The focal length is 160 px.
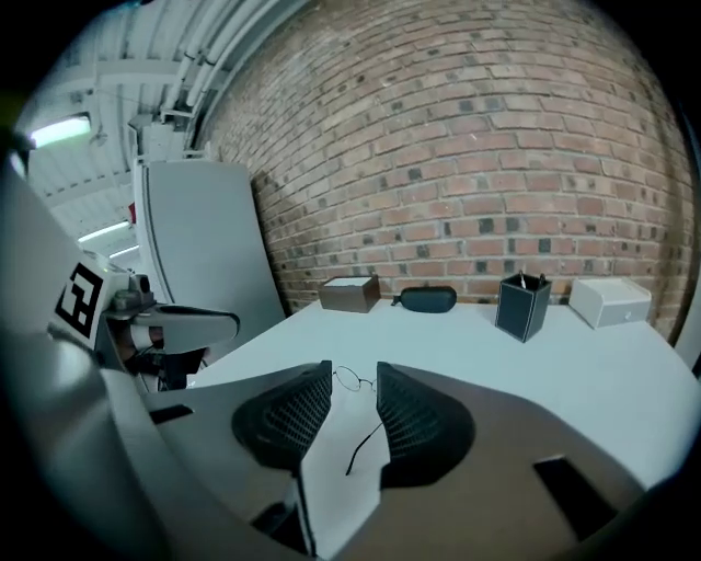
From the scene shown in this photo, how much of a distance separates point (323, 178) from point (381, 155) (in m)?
0.241

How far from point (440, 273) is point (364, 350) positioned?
33.5 centimetres

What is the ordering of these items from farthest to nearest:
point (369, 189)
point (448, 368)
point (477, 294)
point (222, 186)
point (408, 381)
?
point (222, 186)
point (369, 189)
point (477, 294)
point (448, 368)
point (408, 381)

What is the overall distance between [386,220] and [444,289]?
283 millimetres

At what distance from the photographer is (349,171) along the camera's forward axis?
0.519 metres

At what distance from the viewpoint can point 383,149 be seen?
1.439 feet

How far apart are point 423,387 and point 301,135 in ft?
2.821

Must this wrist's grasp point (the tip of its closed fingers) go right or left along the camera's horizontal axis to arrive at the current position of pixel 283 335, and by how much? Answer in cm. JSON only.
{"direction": "left", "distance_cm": 22.2}

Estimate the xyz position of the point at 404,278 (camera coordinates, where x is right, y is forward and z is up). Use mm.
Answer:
(174, 559, 6)

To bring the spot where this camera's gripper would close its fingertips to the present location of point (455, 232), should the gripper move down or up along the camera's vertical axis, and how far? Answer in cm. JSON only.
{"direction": "up", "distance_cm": 19.2}

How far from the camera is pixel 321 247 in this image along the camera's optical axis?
696 mm

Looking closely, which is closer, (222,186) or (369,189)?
(369,189)

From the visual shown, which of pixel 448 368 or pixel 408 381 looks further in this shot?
pixel 448 368

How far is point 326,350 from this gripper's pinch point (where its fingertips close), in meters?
0.321

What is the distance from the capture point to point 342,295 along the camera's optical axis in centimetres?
55.8

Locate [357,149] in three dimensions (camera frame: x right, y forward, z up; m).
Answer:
(0.011, 0.476, 0.444)

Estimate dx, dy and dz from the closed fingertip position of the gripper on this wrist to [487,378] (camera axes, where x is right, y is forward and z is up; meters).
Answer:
(0.238, 0.108, -0.117)

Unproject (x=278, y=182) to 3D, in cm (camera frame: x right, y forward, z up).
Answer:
(-36.8, 69.6, 47.7)

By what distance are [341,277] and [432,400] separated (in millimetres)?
624

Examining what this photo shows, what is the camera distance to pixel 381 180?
481 millimetres

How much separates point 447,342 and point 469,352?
5.4 centimetres

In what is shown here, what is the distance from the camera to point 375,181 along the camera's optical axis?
0.492 metres

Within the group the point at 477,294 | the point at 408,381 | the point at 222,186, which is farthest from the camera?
the point at 222,186

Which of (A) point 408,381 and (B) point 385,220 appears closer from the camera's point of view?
(A) point 408,381

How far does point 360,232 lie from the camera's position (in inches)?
22.97

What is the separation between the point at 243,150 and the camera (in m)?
0.752

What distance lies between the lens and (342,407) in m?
0.240
